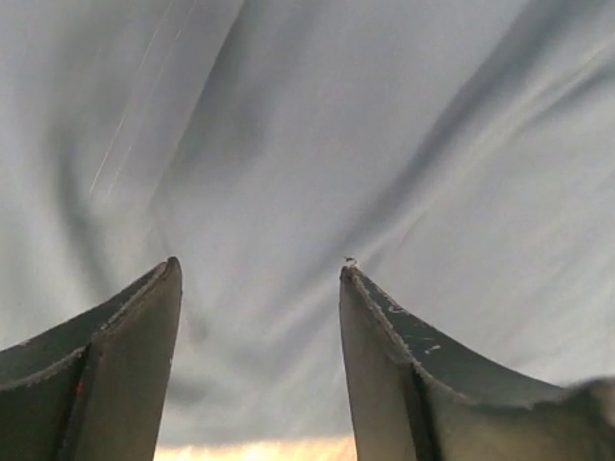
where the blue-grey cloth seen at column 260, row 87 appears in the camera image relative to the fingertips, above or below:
above
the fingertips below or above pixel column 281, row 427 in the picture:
above
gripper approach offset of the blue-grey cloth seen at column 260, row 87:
8 cm
